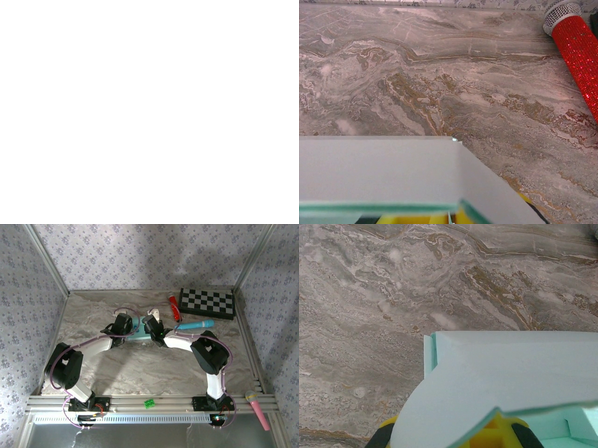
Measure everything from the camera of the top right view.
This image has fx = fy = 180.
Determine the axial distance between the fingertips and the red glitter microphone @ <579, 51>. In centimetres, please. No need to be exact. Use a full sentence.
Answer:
The approach-axis offset between the TCP and the red glitter microphone @ <579, 51> is 16 cm.
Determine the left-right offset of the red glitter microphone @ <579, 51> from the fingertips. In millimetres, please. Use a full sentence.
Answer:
The lateral move that lines the hand up with the red glitter microphone @ <579, 51> is 157 mm to the right.
